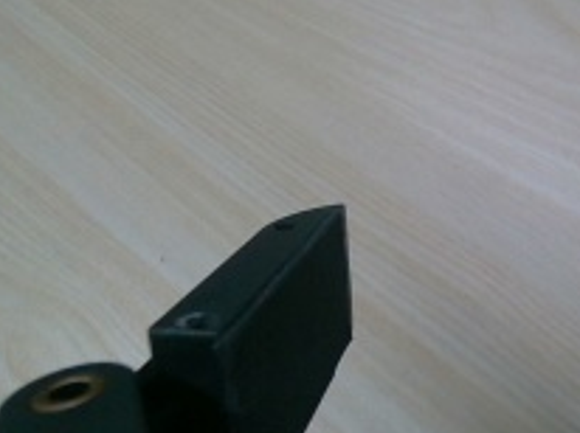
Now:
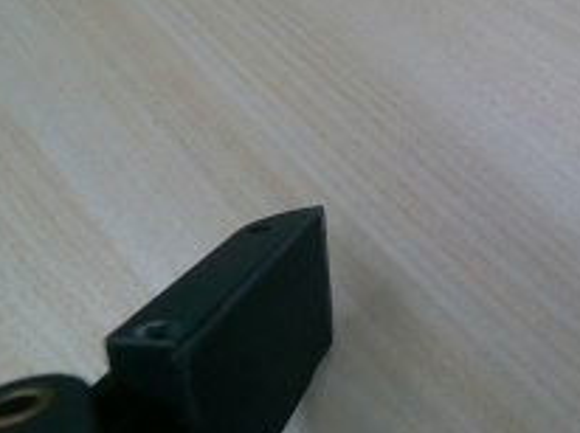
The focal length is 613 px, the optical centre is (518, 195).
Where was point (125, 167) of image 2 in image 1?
[115, 190]
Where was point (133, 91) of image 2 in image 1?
[114, 143]
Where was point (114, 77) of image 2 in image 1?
[100, 135]
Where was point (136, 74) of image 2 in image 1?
[114, 132]
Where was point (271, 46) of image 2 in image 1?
[201, 103]
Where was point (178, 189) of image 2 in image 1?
[150, 199]
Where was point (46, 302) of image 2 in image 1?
[77, 273]
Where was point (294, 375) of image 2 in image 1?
on the gripper
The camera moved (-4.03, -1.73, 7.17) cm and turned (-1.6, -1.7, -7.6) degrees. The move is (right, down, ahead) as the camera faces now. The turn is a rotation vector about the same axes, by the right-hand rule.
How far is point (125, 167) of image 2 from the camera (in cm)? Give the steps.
In image 1: (115, 190)
Lens distortion: small
With the camera's turn undone = (115, 190) rotated by (1.6, 1.7, 7.6) degrees = (145, 122)
Disparity in y = 122 - 167 = -45 px
Pixels from centre = 122 - 195 = -73 px
Depth = (focal length * move down - pixels from centre * move ahead) / disparity = (613 * (-1.73) - (-73) * 7.17) / (-45) = (-1060.49 - (-523.41)) / (-45) = -537.08 / (-45) = 11.9 cm
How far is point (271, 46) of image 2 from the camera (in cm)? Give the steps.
In image 1: (201, 103)
Lens distortion: small
With the camera's turn undone = (201, 103) rotated by (1.6, 1.7, 7.6) degrees = (238, 47)
Disparity in x = 238 - 271 = -33 px
Pixels from centre = 238 - 518 = -280 px
Depth = (focal length * move right - pixels from centre * move ahead) / disparity = (613 * (-4.03) - (-280) * 7.17) / (-33) = (-2470.39 - (-2007.6)) / (-33) = -462.79 / (-33) = 14.0 cm
